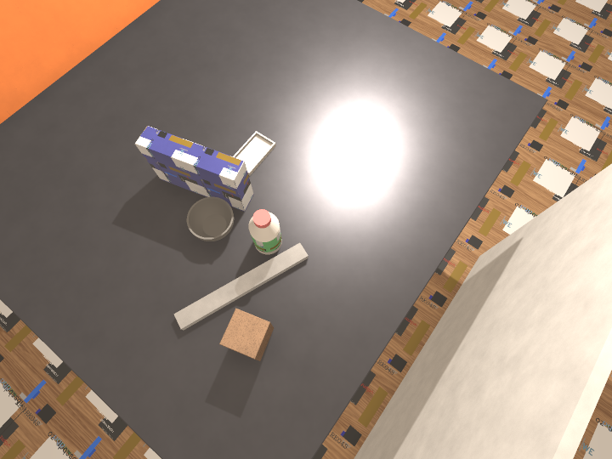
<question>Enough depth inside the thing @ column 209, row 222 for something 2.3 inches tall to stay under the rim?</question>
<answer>no</answer>
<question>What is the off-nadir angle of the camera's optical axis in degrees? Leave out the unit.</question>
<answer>22</answer>
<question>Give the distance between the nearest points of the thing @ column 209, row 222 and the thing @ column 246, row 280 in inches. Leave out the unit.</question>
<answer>3.2</answer>
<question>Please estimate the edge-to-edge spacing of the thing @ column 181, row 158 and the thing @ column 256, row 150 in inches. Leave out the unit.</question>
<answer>1.5</answer>
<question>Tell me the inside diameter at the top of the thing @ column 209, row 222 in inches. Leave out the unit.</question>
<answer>3.2</answer>
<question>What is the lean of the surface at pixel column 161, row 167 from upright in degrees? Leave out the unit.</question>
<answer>0</answer>
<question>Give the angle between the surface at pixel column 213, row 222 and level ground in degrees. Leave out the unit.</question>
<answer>0</answer>
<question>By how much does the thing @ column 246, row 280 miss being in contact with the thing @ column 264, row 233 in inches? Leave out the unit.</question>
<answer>0.5</answer>
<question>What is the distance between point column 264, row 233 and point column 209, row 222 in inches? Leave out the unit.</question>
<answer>6.5</answer>
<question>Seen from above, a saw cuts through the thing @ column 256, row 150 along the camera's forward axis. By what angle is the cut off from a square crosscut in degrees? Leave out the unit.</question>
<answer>55</answer>
